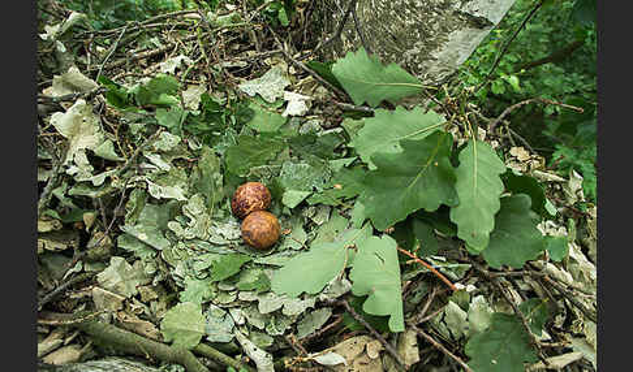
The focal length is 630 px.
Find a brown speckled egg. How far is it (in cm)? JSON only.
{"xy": [250, 199], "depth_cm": 77.7}
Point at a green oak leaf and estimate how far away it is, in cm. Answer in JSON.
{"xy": [477, 194], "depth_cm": 62.0}
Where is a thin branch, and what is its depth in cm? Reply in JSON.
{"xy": [529, 102], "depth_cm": 82.4}
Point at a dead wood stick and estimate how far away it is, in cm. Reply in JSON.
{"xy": [373, 332], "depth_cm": 66.7}
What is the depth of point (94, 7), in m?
1.140
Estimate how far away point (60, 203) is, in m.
0.771
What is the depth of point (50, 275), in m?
0.731
